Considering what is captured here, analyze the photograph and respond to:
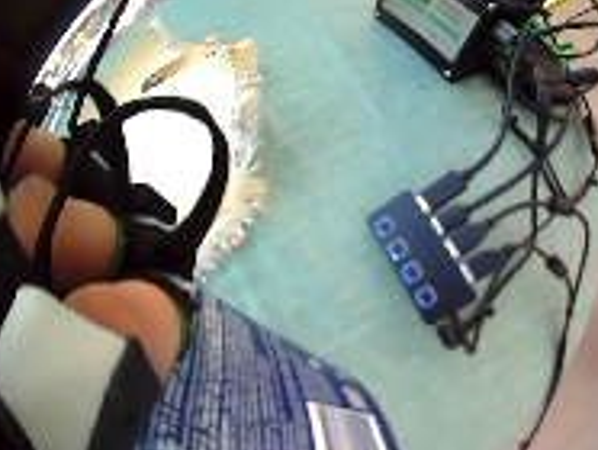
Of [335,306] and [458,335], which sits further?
[335,306]

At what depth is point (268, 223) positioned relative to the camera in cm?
19.1

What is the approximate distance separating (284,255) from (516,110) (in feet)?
0.869

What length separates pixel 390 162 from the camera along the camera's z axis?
7.20 inches

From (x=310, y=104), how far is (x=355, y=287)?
0.157m

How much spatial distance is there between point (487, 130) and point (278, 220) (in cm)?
19.9

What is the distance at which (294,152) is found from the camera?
0.199m

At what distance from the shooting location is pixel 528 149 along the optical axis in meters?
0.164

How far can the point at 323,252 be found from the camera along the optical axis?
17.9 cm

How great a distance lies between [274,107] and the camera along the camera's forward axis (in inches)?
8.32

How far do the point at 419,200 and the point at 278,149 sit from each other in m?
0.118

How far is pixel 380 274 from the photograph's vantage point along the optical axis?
0.168 meters

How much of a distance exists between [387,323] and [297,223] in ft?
0.330

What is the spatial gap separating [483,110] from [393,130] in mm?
96

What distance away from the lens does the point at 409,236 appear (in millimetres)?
146

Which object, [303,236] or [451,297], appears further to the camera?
[303,236]

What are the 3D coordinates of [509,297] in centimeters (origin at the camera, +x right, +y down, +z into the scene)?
(17.1, 5.3, 14.4)

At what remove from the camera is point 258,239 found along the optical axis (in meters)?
0.190

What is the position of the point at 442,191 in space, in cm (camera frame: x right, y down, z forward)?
(8.9, -2.5, 14.0)

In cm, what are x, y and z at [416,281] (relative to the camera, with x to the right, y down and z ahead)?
(7.3, 3.4, 13.9)

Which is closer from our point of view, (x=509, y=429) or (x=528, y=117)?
(x=509, y=429)
